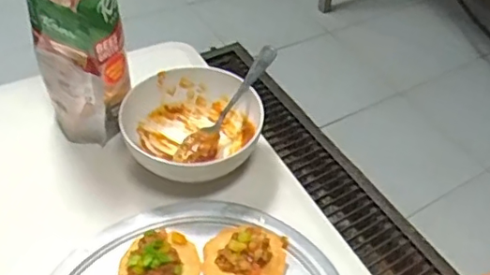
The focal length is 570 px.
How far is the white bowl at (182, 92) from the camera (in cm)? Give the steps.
Endpoints: (118, 124), (263, 124)
Actual size ≈ 17.2 cm
Size in the image = 263 - 118 = 145 px
Depth = focal length × actual size / size in the image = 570 × 17.2 / 145 = 67.6 cm
